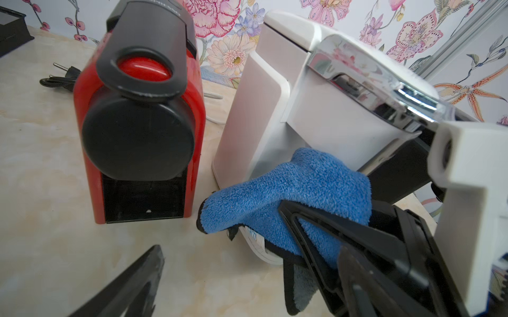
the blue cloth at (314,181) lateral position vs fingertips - right: 4.3 centimetres
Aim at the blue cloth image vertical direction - up
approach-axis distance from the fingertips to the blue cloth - 3.8 centimetres
